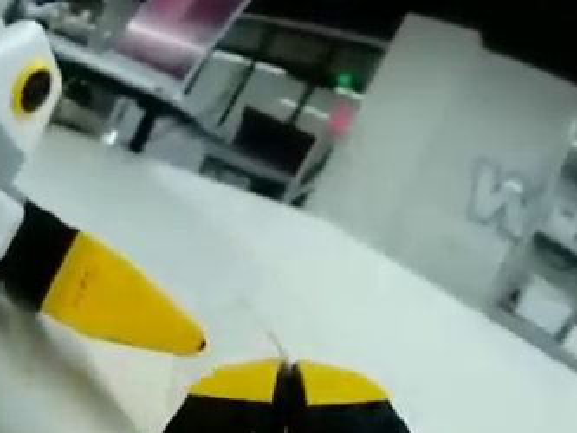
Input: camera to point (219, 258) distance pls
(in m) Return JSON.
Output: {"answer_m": 0.39}
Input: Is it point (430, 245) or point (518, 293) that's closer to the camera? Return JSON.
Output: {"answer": "point (518, 293)"}
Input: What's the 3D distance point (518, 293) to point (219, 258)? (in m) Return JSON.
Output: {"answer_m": 2.41}
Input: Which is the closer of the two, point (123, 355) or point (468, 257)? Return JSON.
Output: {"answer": "point (123, 355)"}
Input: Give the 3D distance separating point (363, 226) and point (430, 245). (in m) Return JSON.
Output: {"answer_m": 0.57}
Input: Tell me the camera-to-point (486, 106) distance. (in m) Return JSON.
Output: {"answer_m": 2.64}
